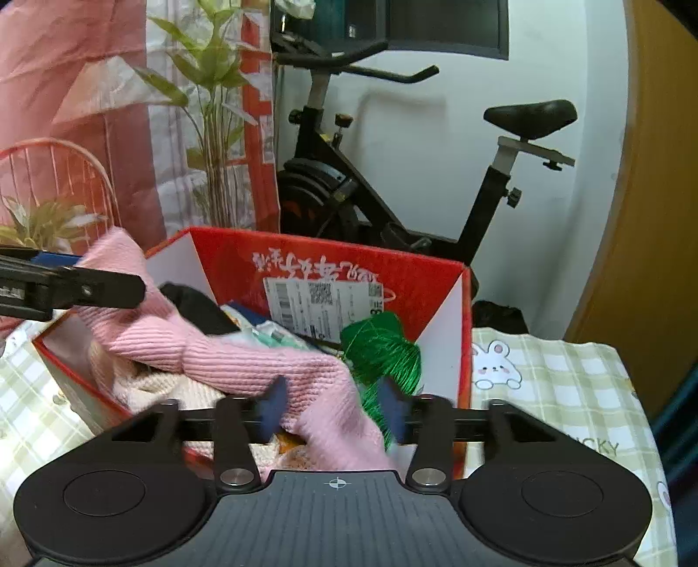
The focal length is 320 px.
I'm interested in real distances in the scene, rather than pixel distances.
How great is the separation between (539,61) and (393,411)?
45.65 inches

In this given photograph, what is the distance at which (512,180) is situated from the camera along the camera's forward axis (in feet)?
3.001

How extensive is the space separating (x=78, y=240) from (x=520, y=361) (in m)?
0.805

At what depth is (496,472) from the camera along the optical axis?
0.054 metres

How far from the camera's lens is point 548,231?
36.34 inches

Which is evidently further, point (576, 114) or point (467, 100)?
point (467, 100)

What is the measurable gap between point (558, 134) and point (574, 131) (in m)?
0.061

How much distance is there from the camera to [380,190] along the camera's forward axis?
1.192m

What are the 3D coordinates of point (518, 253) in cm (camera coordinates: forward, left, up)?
(102.1, -65.2, 18.3)

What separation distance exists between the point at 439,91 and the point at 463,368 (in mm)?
1091

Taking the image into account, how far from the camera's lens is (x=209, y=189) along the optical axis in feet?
2.524

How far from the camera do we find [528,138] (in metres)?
0.603

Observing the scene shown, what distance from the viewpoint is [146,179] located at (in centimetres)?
60.8

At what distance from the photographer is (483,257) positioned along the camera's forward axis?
43.39 inches

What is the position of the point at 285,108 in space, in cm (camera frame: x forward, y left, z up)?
(105.4, 18.7, 73.5)

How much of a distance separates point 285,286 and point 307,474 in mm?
291

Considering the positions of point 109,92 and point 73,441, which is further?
point 109,92

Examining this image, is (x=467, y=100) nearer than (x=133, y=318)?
No

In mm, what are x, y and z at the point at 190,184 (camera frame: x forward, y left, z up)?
(716, 360, 300)

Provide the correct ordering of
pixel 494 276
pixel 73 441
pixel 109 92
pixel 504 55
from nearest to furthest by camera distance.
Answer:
pixel 73 441, pixel 109 92, pixel 504 55, pixel 494 276

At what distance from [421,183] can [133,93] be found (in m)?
0.965

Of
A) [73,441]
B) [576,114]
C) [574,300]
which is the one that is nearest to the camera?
[73,441]

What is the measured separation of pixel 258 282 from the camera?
0.351 metres
